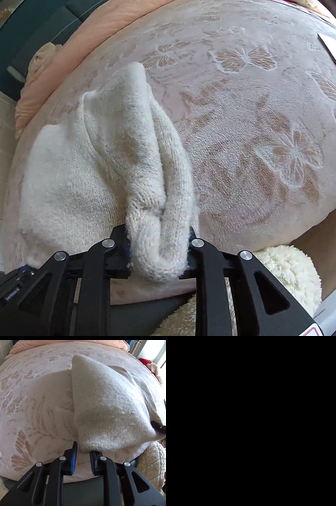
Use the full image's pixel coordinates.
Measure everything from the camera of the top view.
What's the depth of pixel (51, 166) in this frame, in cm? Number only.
16.3
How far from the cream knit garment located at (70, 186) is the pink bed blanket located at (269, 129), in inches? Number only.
8.1
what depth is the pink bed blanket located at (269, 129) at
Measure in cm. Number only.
13.4
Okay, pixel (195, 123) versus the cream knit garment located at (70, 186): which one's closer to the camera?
cream knit garment located at (70, 186)
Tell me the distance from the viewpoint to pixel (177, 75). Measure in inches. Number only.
8.9
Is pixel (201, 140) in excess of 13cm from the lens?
Yes
